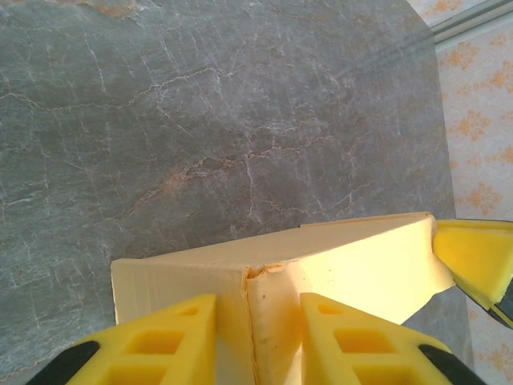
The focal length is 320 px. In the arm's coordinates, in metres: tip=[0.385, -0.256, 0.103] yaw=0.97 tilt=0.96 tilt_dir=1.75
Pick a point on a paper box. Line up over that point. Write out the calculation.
Paper box: at (374, 265)
Where the gripper would land: (256, 310)
Error right in the image ≈ 0.064 m
Error up in the image ≈ 0.010 m
Image right, in the arm's axes = (cos(yaw), sin(yaw)) = (cos(0.97), sin(0.97)) = (0.565, 0.825)
Image up, in the arm's axes = (-sin(yaw), cos(yaw)) = (-0.825, 0.565)
Move = error right * image right + error up * image up = 0.064 * (0.565, 0.825) + 0.010 * (-0.825, 0.565) = (0.028, 0.058) m
New position = tip + move = (0.385, -0.256) + (0.028, 0.058) = (0.413, -0.198) m
Distance to move = sqrt(0.028^2 + 0.058^2) = 0.064 m
Lined up before the move (within 0.02 m)? 0.064 >= 0.02, so no
